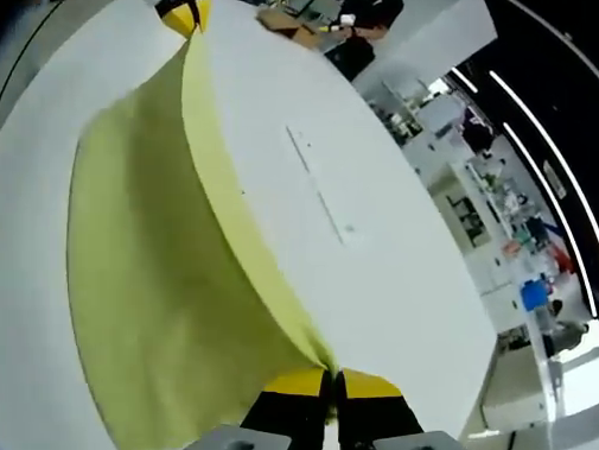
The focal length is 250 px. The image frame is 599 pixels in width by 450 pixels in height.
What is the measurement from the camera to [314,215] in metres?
0.399

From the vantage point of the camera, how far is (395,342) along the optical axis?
347mm

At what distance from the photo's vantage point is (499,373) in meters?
1.848

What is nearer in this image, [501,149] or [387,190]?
[387,190]

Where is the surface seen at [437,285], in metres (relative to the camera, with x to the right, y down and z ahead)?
(0.329, 0.141, 0.527)

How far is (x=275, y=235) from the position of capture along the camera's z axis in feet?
1.084

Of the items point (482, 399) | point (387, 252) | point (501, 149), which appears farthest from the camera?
point (501, 149)

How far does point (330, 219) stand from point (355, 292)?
0.129 meters

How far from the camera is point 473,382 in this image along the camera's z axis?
0.415 m

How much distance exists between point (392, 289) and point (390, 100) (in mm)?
2923

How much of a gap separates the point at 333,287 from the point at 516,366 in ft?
10.418

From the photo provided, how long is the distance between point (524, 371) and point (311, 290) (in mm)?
3058

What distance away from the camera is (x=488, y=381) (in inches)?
73.25

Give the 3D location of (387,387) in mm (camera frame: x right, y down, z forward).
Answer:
(33, 64, 79)

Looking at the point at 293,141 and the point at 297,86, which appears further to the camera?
the point at 297,86

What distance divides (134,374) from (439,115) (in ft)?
8.302

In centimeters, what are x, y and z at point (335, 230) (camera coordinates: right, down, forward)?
(5.8, 1.0, 40.7)

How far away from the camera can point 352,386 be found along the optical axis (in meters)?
0.083

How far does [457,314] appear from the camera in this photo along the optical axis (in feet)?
1.708

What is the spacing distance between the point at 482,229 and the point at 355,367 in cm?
472.9

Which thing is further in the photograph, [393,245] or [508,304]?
[508,304]

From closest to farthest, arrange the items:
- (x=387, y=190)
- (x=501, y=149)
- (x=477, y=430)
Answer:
(x=387, y=190) < (x=477, y=430) < (x=501, y=149)

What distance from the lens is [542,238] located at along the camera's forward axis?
3.533 meters
